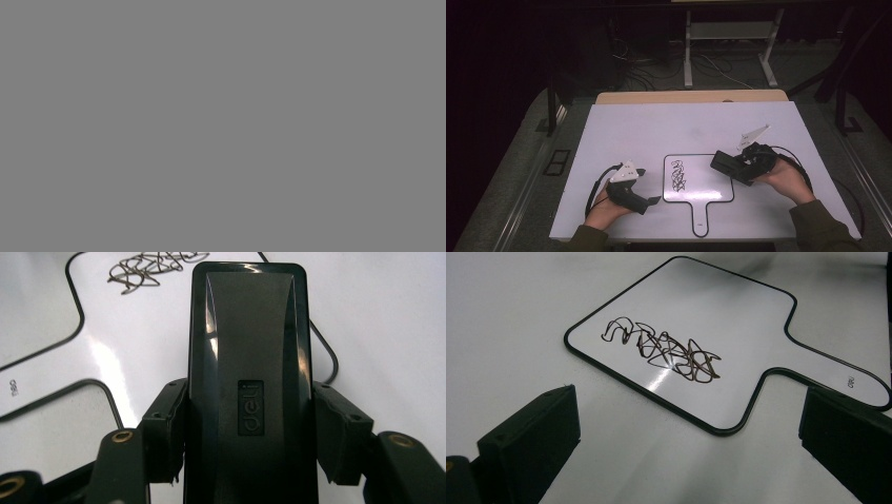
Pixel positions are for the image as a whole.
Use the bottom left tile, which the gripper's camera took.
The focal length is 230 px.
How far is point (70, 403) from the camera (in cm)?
16.7
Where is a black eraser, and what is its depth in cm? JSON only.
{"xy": [248, 382], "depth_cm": 7.9}
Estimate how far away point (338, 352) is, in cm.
17.2
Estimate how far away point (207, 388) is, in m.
0.079
